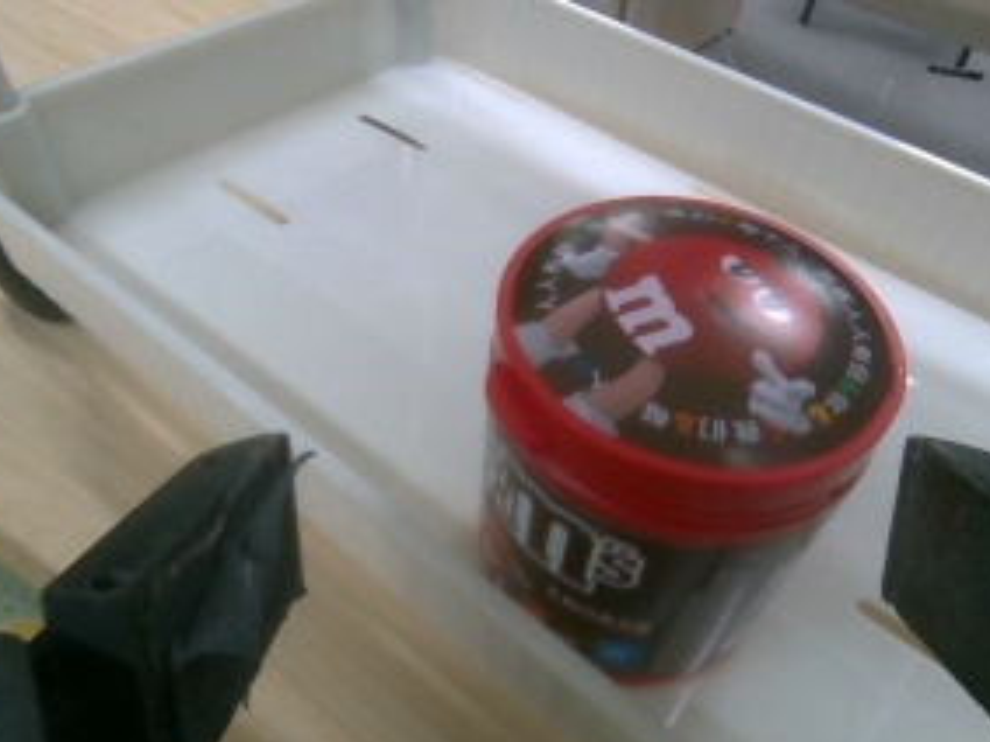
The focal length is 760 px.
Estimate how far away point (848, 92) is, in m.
1.797
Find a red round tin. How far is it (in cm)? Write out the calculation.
Location: (694, 383)
Edge pixels: (501, 296), (809, 532)
Apparent size = sqrt((809 - 501)^2 + (532 - 296)^2) = 388 px
Actual size ≈ 6.0 cm
Distance = focal length * actual size / apparent size = 760 * 6.0 / 388 = 11.8 cm
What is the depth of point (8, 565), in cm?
19.4
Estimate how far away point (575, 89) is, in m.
0.294
